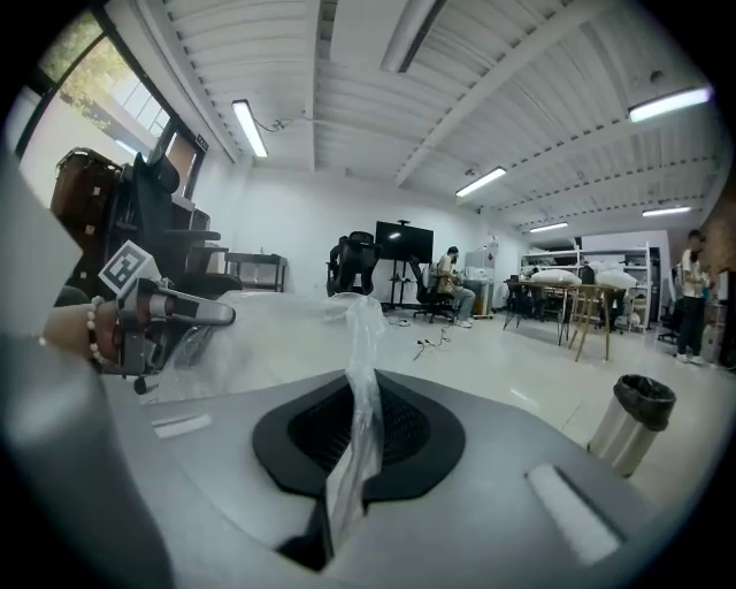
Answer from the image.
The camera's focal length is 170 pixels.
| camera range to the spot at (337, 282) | 2.09m |
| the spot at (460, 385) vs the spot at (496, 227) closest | the spot at (460, 385) |
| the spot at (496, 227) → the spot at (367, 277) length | 4.49m |
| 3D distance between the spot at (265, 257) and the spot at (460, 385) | 2.95m |
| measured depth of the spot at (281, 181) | 2.99m |
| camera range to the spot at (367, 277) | 2.09m |
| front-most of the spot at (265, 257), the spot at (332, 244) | the spot at (265, 257) |
